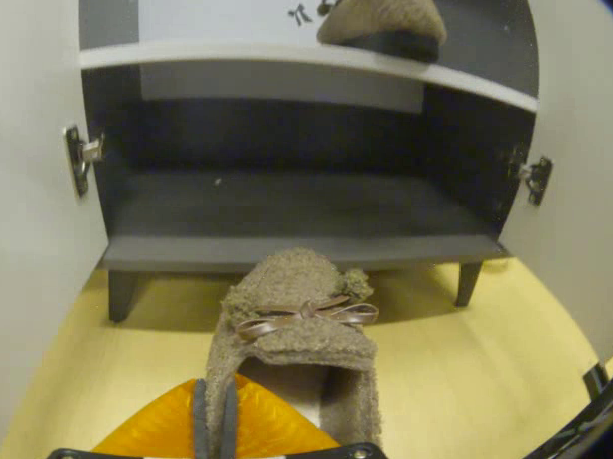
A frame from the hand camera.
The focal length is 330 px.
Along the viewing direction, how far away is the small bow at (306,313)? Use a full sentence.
The distance between the lens and the small bow at (306,313) is 14.9cm.
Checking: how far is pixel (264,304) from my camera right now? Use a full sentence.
The distance from the camera to pixel (264,304) is 15.6cm.
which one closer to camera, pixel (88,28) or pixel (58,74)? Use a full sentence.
Of pixel (88,28) and pixel (58,74), nearest the camera position is pixel (58,74).
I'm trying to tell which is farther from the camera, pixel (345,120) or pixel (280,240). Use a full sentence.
Of the pair pixel (345,120) and pixel (280,240), the one farther out is pixel (345,120).
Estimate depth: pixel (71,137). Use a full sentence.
The distance between the camera and pixel (71,137) comes out to 16.7cm.
